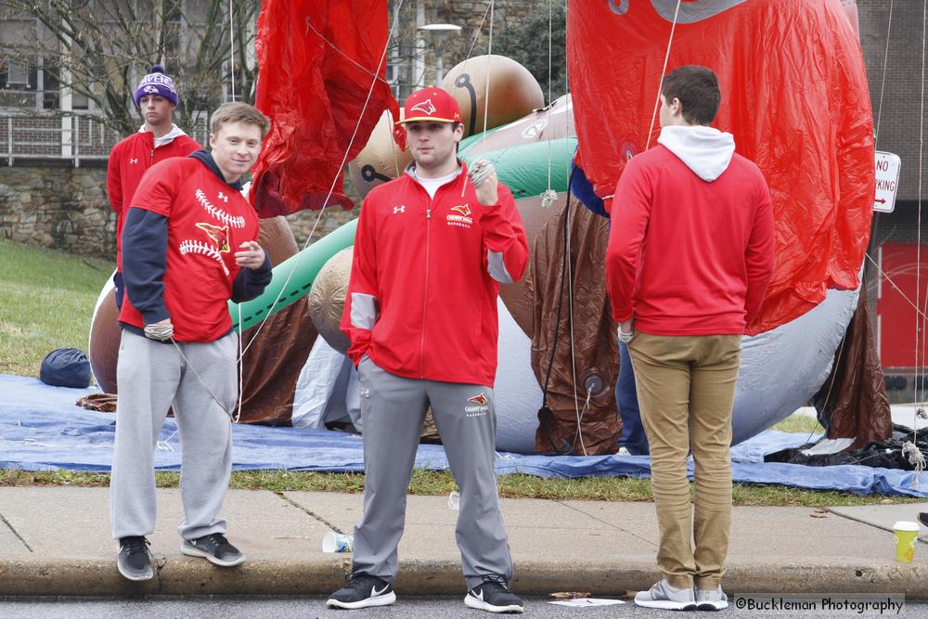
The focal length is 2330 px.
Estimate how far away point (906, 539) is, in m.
10.295
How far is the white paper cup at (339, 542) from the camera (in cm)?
982.2
